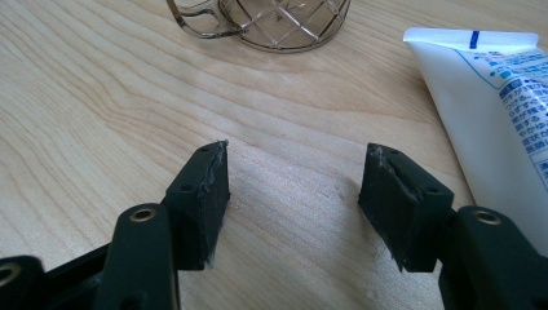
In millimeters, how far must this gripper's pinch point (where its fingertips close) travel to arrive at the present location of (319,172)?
10

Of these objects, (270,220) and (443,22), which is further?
(443,22)

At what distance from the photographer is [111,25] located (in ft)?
0.519

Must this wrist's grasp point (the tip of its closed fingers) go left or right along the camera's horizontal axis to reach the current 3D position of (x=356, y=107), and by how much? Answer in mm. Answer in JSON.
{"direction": "right", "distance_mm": 29}

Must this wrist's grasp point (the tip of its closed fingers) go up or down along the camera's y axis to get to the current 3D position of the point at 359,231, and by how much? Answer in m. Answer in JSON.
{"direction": "down", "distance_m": 0.021}

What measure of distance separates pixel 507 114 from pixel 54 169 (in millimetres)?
168

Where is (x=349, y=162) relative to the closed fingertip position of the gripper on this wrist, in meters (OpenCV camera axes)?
(0.022, -0.004, 0.003)

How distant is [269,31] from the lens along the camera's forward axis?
13.7 centimetres

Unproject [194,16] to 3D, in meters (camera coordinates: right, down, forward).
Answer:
(-0.043, -0.076, 0.152)

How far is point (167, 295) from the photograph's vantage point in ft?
0.150

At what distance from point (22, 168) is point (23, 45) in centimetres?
8.0

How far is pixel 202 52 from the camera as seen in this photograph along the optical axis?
147 millimetres

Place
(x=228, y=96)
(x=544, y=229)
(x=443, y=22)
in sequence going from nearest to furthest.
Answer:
(x=544, y=229), (x=228, y=96), (x=443, y=22)

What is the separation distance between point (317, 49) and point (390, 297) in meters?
0.119

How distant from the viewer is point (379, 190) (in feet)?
0.272

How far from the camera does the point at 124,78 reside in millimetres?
138

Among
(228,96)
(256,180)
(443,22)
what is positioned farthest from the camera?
(443,22)

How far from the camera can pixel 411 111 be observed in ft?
0.422

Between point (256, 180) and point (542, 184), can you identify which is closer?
point (542, 184)

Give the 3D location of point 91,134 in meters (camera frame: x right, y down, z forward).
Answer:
(-0.080, -0.009, 0.122)

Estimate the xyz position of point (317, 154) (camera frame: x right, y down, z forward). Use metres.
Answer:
(0.018, 0.000, 0.117)

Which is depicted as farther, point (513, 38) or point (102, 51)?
point (102, 51)

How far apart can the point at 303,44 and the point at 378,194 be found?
9.2 cm

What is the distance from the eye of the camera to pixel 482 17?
16.4 cm

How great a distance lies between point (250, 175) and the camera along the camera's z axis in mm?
113

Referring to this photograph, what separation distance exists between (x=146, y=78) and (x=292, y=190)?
9.2cm

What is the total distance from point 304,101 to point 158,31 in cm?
9.3
